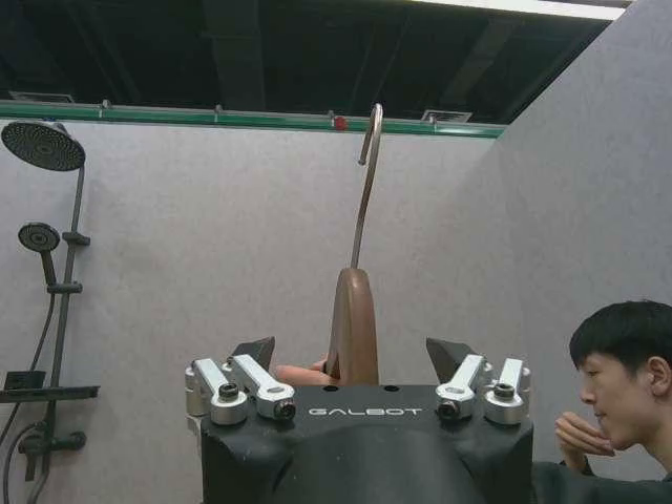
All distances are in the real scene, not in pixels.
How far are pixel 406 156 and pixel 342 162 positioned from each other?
1.000 ft

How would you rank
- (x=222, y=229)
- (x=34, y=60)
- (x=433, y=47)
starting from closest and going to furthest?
1. (x=222, y=229)
2. (x=34, y=60)
3. (x=433, y=47)

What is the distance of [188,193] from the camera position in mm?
1698

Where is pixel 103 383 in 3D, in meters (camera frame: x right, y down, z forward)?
(-0.821, 0.469, 1.470)

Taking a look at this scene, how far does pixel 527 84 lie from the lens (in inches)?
178.44

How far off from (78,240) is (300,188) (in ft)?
2.91

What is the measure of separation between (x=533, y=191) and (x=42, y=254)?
188.6cm

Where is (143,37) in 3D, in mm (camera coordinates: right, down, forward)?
(-1761, -2041, 3826)

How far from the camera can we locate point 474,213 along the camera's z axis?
6.132 ft

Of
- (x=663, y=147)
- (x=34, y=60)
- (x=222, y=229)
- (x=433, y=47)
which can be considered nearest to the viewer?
(x=663, y=147)

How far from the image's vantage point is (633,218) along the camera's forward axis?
1228 mm

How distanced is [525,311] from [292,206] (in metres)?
1.09

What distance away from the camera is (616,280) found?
4.225 feet

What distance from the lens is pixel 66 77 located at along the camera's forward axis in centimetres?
376.7

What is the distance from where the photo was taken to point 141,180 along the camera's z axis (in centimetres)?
168.3

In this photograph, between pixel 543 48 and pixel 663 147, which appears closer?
pixel 663 147

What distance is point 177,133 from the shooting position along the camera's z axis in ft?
5.77

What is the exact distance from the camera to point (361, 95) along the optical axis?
15.686 ft

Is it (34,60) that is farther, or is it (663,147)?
(34,60)

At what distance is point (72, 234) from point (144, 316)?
1.299 ft

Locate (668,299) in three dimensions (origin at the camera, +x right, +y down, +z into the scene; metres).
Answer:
(0.910, 0.123, 1.094)

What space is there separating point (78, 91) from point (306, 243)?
382.6 centimetres

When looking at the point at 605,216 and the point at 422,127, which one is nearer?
the point at 605,216
